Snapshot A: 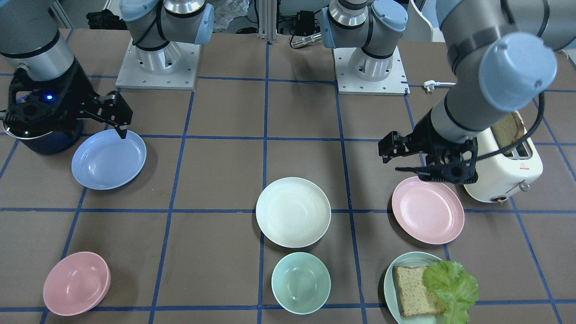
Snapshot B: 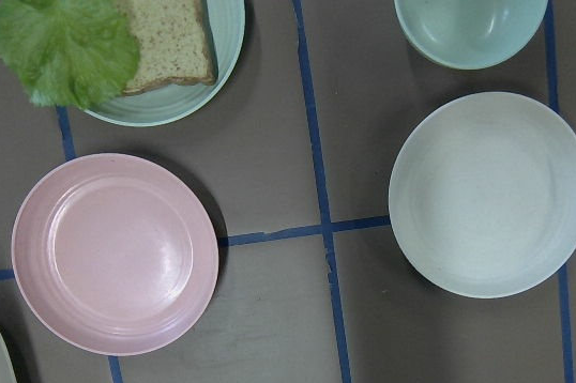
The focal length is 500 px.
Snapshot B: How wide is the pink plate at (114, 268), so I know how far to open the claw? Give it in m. Approximately 0.196 metres
